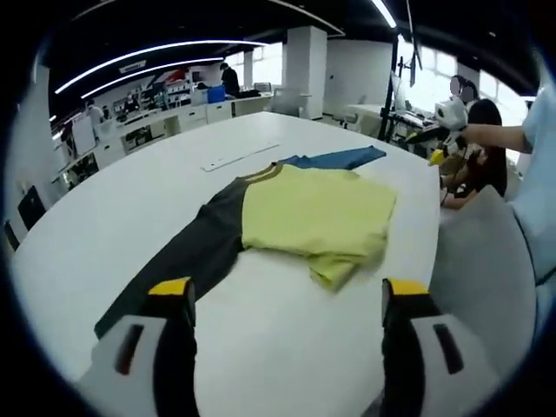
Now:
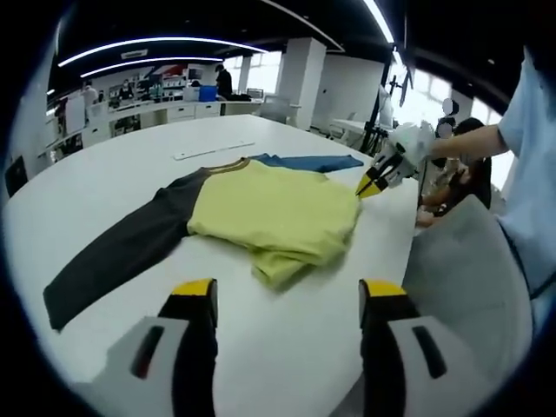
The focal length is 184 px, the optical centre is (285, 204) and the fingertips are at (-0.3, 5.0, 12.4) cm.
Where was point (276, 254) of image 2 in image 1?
[330, 258]
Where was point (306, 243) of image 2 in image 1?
[352, 244]
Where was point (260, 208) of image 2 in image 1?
[304, 215]
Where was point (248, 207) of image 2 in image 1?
[293, 214]
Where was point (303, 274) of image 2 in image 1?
[352, 274]
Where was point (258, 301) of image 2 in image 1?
[316, 303]
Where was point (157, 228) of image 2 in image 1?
[211, 247]
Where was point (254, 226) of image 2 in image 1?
[304, 233]
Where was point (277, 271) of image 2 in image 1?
[333, 274]
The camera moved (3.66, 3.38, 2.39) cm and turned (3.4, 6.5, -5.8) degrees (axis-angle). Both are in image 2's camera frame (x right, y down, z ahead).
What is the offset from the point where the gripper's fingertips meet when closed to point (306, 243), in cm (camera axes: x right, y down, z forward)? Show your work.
Same point in image 1: (352, 244)
Lens distortion: too large to triangulate
Depth by eye ≈ 21.1 cm
Right of the camera = (x - centre x) · depth / focal length = (306 - 285) · 21.1 / 184 = 2.4 cm
Down from the camera = (y - centre y) · depth / focal length = (243 - 204) · 21.1 / 184 = 4.5 cm
From the fingertips = (right, down, depth) - fingertips = (2.4, 4.5, 21.1) - (-0.3, 5.0, 12.4) = (2.7, -0.5, 8.7) cm
Between the fingers? no
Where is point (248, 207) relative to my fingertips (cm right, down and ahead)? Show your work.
Same point in image 1: (293, 214)
Lens distortion: small
Corrected for the turn = (293, 214) rotated by (-3.4, -6.5, 5.8) degrees = (271, 225)
Shift in x = 271 - 248 = 23 px
Pixels from centre = 271 - 285 = -14 px
Depth = (focal length · move right - pixels from centre · move ahead) / shift = (184 · 3.66 - (-14) · 2.39) / 23 = (673.44 - (-33.46)) / 23 = 706.9 / 23 = 30.7 cm
Right of the camera ≈ -6.4 cm
Down from the camera ≈ 0.5 cm
From the fingertips = (right, down, depth) - fingertips = (-6.4, 0.5, 30.7) - (-0.3, 5.0, 12.4) = (-6.1, -4.5, 18.3) cm
Between the fingers? no
